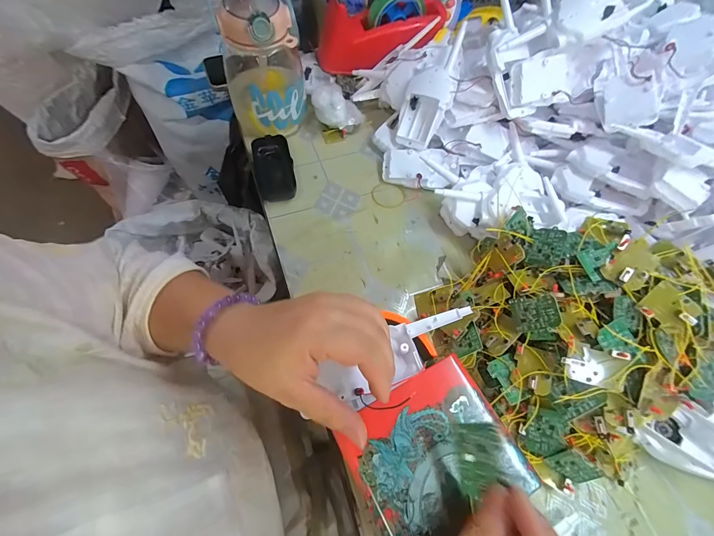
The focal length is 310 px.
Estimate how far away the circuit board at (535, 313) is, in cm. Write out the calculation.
Edges: (512, 316), (559, 309)
Real size ≈ 4.6 cm
Size in the image = √((559 - 512)² + (316 - 309)²) = 48 px
Depth = focal length · real size / size in the image = 310 · 4.6 / 48 = 29.7 cm
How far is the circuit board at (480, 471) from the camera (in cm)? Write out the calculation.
Edges: (459, 423), (473, 510)
Real size ≈ 5.7 cm
Size in the image = √((473 - 459)² + (510 - 423)²) = 88 px
Depth = focal length · real size / size in the image = 310 · 5.7 / 88 = 20.1 cm
